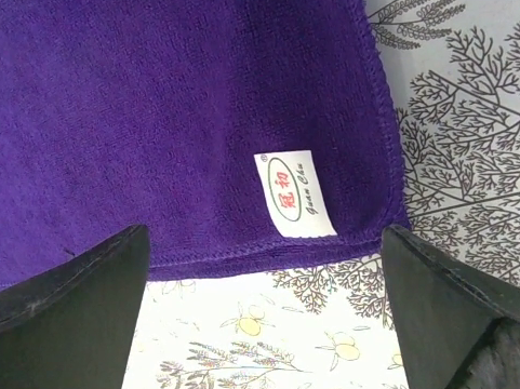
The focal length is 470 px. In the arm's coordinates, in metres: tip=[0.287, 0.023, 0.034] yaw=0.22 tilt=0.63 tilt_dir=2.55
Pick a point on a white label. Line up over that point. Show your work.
White label: at (295, 204)
Spot straight below the gripper: (294, 200)
Error right in the picture ≈ 0.001 m
Error up in the picture ≈ -0.001 m
Picture right, in the arm's axes = (cos(yaw), sin(yaw)) = (cos(0.22), sin(0.22)) = (0.976, 0.218)
Picture up, in the arm's axes = (-sin(yaw), cos(yaw)) = (-0.218, 0.976)
Move = error right × picture right + error up × picture up = 0.001 × (0.976, 0.218) + (-0.001) × (-0.218, 0.976) = (0.001, -0.001) m
Target = tip + move = (0.287, 0.023) + (0.001, -0.001) = (0.288, 0.022) m
Distance to move = √(0.001² + (-0.001)²) = 0.001 m
Lined up before the move (within 0.02 m)? 0.001 < 0.02, so yes
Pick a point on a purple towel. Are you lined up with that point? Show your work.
Purple towel: at (162, 55)
Spot straight below the gripper: (294, 200)
Error right in the picture ≈ -0.054 m
Error up in the picture ≈ 0.047 m
Picture right, in the arm's axes = (cos(yaw), sin(yaw)) = (cos(0.22), sin(0.22)) = (0.976, 0.218)
Picture up, in the arm's axes = (-sin(yaw), cos(yaw)) = (-0.218, 0.976)
Move = error right × picture right + error up × picture up = -0.054 × (0.976, 0.218) + 0.047 × (-0.218, 0.976) = (-0.063, 0.034) m
Target = tip + move = (0.287, 0.023) + (-0.063, 0.034) = (0.224, 0.057) m
Distance to move = √((-0.063)² + 0.034²) = 0.072 m
Lined up (within 0.02 m)? 0.072 ≥ 0.02, so no
